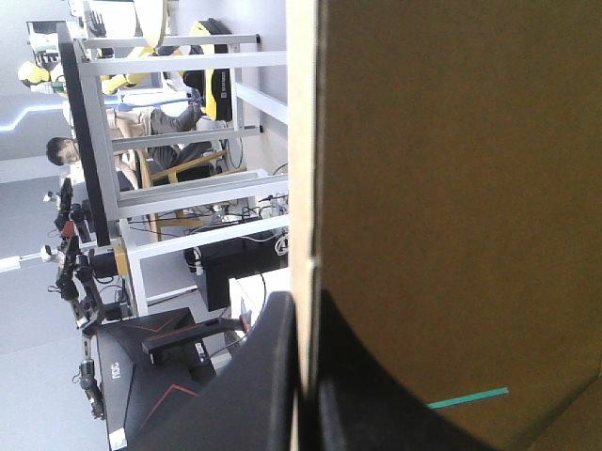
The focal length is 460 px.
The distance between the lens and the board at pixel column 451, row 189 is 146 millimetres.
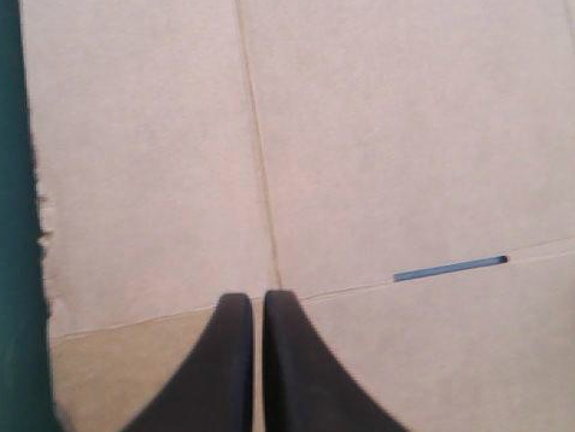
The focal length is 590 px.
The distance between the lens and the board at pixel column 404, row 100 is 307 millimetres.
